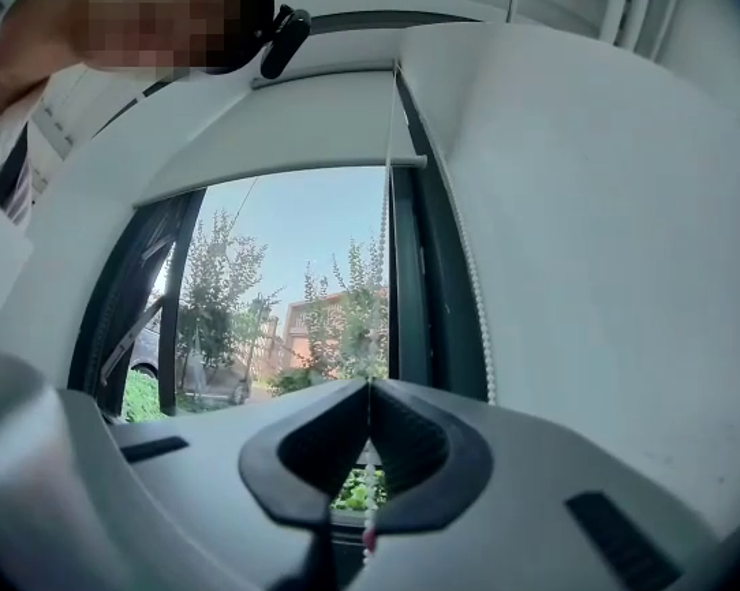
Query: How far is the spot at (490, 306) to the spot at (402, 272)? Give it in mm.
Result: 127
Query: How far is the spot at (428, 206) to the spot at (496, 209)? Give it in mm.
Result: 138
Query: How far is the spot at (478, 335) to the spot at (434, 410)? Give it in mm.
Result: 152
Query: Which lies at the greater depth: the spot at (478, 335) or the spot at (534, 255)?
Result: spot at (478, 335)
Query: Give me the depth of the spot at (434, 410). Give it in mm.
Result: 75
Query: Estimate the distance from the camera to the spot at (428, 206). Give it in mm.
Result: 281
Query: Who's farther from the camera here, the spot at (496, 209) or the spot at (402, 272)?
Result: spot at (402, 272)
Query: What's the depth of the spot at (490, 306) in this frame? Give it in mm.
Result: 182
